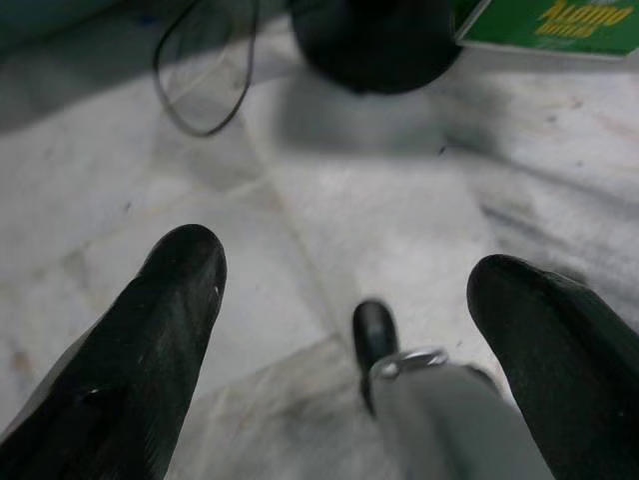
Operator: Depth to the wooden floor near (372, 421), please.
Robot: I don't see a wooden floor.
Operator: Need depth of the pale marbled floor near (300, 189) from the camera.
Robot: Approx. 66.9 centimetres.
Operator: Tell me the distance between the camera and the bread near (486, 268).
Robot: I'd need a view that shows the bread, and this one doesn't.
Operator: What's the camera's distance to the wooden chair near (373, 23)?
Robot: There isn't a wooden chair in this view.
